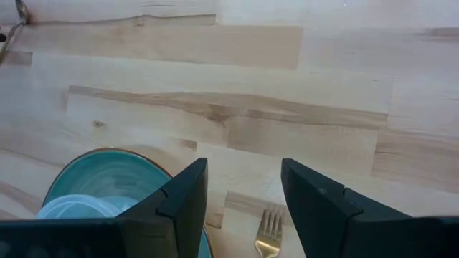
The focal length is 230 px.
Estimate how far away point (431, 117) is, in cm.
18.8
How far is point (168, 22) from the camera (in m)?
0.28
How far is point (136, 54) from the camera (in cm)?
29.6
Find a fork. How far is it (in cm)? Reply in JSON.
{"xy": [268, 233], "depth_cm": 23.0}
